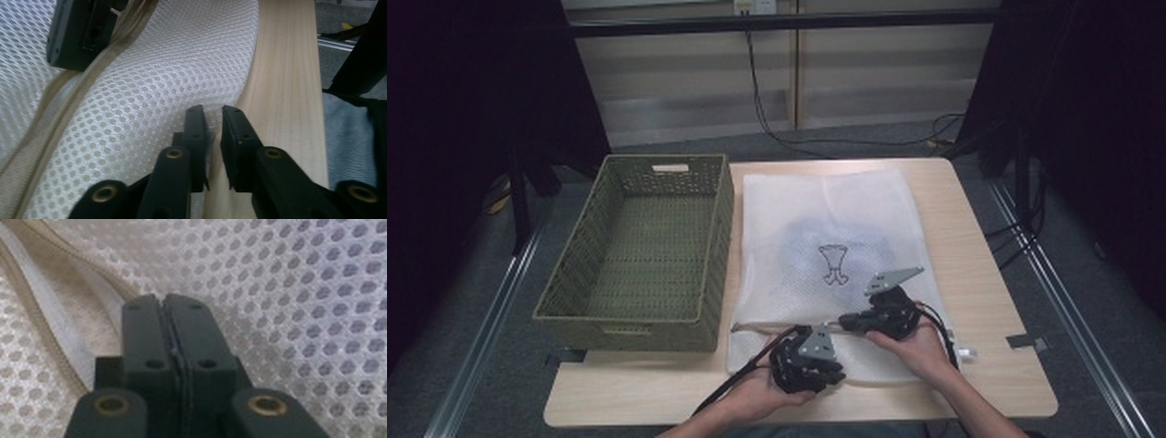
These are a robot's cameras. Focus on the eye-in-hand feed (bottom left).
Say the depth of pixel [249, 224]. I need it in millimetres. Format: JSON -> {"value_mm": 99}
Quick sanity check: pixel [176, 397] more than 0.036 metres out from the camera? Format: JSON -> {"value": true}
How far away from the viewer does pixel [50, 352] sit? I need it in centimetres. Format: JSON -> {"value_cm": 10}
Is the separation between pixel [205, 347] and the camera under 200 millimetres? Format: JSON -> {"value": true}
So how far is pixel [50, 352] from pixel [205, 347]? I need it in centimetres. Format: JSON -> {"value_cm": 4}
